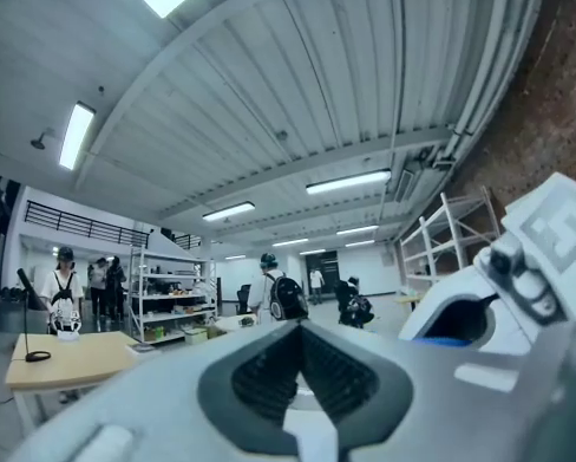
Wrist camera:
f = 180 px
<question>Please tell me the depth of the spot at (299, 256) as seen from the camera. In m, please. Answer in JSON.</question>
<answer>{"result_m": 4.73}</answer>
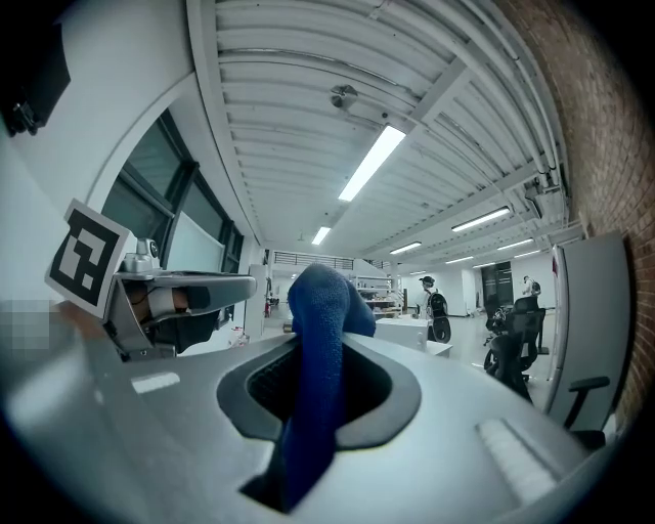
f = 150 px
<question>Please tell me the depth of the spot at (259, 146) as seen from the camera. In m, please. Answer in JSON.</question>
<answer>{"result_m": 1.45}</answer>
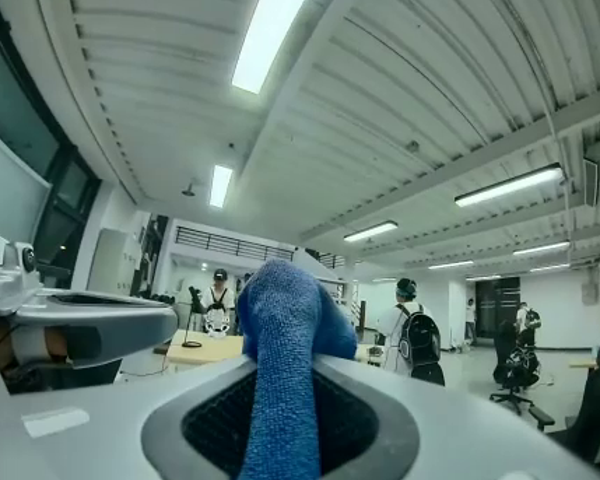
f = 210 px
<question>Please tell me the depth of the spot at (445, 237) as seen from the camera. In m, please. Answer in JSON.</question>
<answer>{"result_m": 3.51}</answer>
